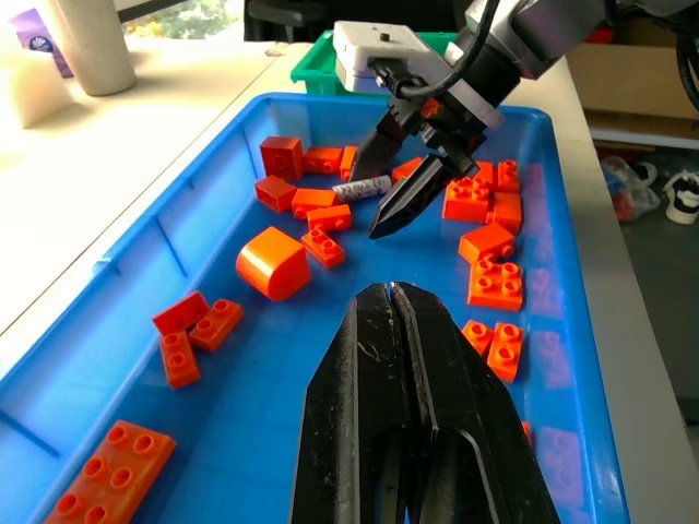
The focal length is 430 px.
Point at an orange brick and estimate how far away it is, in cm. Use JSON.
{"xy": [494, 283], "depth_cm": 25.5}
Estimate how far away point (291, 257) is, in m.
0.26
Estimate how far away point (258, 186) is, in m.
0.34
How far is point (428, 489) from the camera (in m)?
0.06
